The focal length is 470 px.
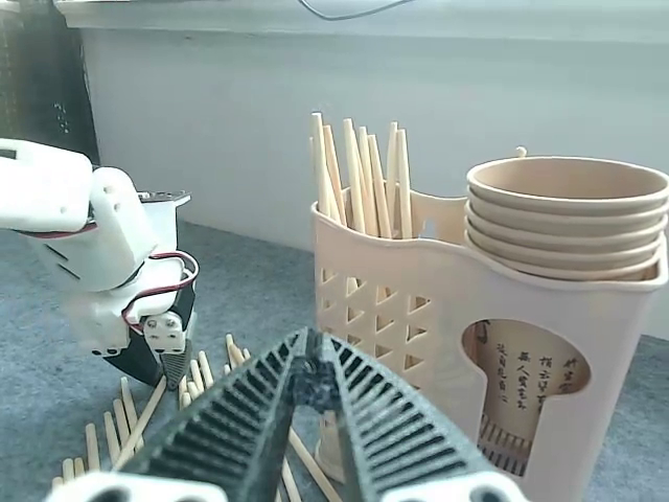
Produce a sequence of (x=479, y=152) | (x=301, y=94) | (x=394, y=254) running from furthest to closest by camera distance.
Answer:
(x=301, y=94) > (x=479, y=152) > (x=394, y=254)

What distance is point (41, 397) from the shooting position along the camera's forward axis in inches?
12.70

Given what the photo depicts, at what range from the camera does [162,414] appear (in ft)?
1.03

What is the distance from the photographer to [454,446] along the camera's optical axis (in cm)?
8.8

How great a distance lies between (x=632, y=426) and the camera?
1.049 ft

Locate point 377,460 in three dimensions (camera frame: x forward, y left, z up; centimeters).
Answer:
(8.5, -0.6, -3.8)

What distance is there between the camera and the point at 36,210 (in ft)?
0.72

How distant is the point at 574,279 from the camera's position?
16.8 cm

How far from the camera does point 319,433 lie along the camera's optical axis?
1.000 ft

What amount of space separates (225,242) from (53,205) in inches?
14.41

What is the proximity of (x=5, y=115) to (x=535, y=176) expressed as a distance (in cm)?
69.3

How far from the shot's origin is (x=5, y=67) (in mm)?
614

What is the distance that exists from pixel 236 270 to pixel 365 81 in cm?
24.3

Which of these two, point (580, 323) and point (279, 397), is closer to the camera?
point (279, 397)

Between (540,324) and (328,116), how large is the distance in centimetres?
38.9

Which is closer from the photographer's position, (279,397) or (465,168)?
(279,397)

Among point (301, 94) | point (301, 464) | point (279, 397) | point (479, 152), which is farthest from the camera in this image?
point (301, 94)

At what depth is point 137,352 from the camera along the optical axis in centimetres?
30.5

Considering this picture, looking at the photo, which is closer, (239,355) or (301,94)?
(239,355)

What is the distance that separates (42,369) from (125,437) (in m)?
0.11

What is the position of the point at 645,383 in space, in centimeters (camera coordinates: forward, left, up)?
(36.3, -23.0, -10.1)

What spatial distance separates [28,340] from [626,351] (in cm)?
42.0

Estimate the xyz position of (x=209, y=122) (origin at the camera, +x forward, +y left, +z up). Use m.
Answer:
(0.595, 0.173, 0.163)
